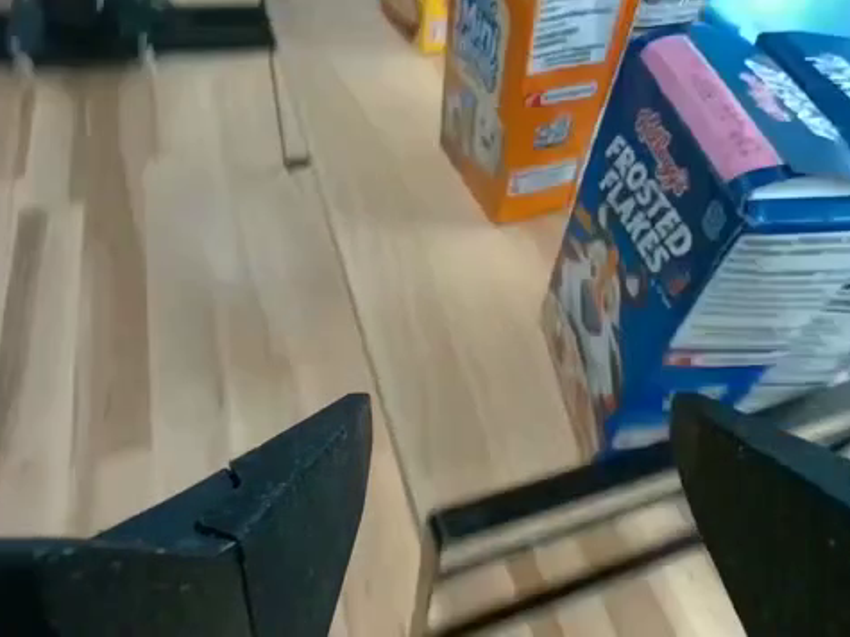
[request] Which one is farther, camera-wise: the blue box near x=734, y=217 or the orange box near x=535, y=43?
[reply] The orange box.
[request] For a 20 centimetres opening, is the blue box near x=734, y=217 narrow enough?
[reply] Yes.
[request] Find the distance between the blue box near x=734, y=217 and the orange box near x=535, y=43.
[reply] 12.8 centimetres.
